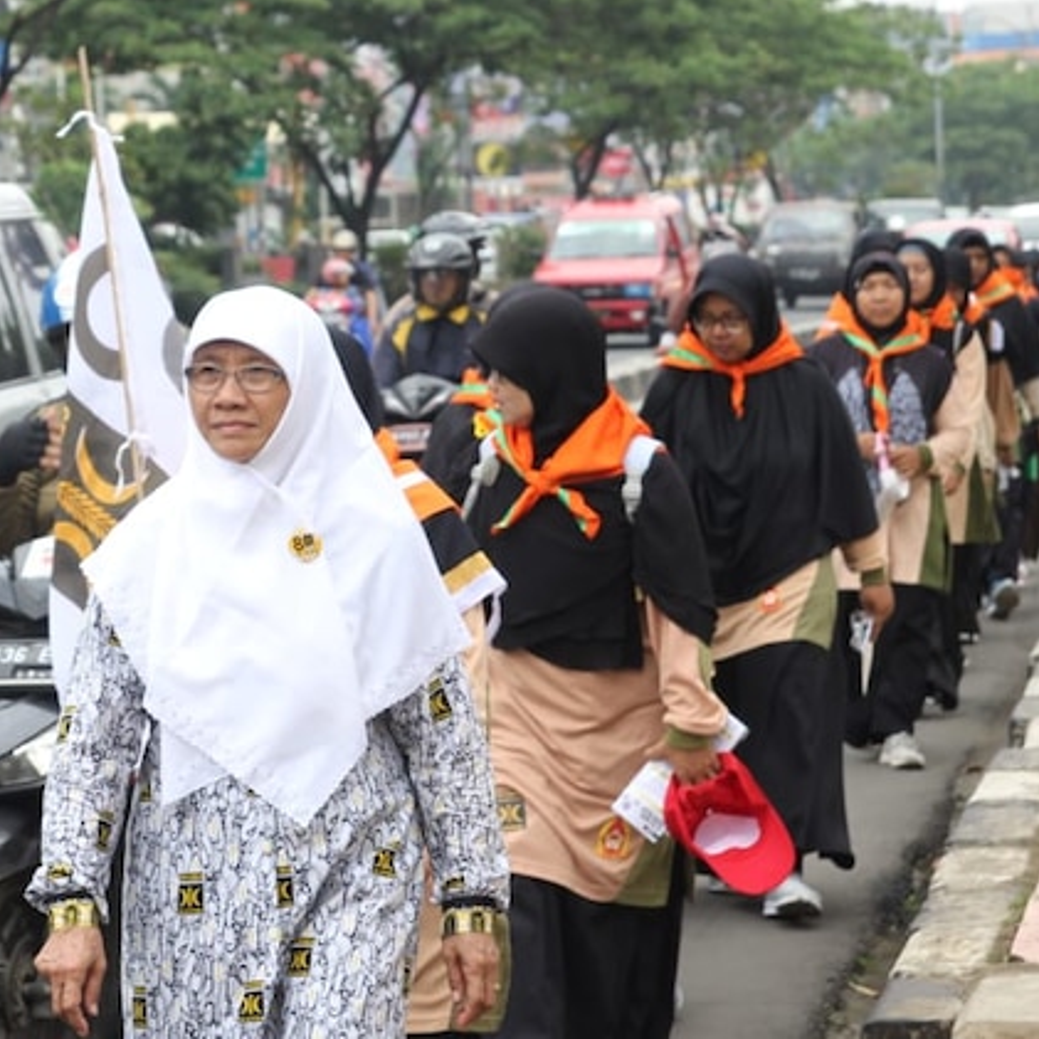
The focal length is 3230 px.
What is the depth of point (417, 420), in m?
10.05
